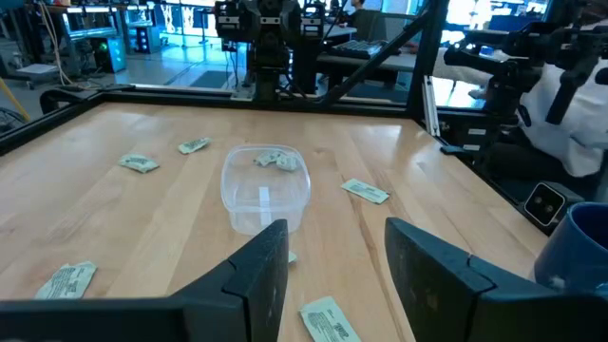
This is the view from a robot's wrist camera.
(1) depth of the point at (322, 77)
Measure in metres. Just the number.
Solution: 1.208
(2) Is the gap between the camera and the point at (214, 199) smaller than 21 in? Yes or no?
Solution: yes
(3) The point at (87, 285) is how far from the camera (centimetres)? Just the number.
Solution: 25.5
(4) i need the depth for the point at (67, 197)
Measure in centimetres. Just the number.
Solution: 36.5
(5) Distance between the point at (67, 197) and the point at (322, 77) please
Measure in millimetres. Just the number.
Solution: 1000
